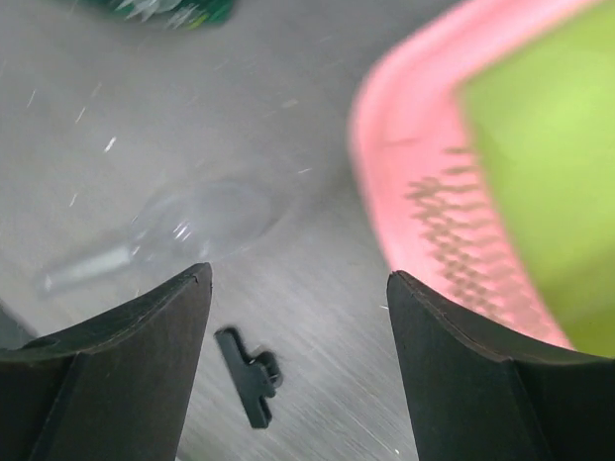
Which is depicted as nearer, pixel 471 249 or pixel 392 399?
pixel 471 249

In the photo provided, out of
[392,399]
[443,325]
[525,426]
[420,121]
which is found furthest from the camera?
[392,399]

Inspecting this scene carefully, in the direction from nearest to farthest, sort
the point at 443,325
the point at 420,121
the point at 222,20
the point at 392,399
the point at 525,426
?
the point at 525,426, the point at 443,325, the point at 420,121, the point at 222,20, the point at 392,399

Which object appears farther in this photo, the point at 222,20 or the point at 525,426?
the point at 222,20

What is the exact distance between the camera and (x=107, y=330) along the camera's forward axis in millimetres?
83

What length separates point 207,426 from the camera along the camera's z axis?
0.373m

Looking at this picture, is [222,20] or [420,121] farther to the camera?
[222,20]

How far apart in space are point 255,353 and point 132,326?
0.288 m

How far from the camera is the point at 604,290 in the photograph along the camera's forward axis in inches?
12.84

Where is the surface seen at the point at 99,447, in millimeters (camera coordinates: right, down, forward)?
(-40, 42, 74)

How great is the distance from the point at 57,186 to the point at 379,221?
0.953 feet

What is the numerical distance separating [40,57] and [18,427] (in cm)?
37.9

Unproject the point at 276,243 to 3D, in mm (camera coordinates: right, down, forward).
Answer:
(-27, 12, 343)

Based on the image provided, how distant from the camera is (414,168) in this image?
0.237 m

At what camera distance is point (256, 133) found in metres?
0.330

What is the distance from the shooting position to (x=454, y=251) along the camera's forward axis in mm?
245

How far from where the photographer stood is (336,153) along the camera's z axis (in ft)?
1.080

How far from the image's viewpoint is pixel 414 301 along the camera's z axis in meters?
0.115

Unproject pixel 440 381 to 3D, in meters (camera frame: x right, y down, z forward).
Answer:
(0.032, 0.037, 0.094)

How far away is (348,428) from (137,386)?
0.328 metres

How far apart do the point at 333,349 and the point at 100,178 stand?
26.0 centimetres

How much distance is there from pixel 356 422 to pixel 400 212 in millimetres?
228

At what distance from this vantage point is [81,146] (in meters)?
0.340
